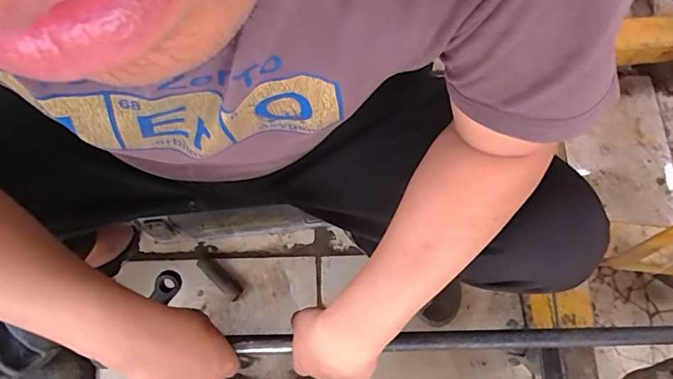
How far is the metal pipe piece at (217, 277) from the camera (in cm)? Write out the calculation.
Edges: (199, 258), (238, 297)
True size ≈ 10.4 cm
Size in the image = sqrt((238 - 199)^2 + (297 - 258)^2) = 55 px
Focal length ≈ 460 px
Distance = focal length * true size / size in the image = 460 * 10.4 / 55 = 87.0 cm
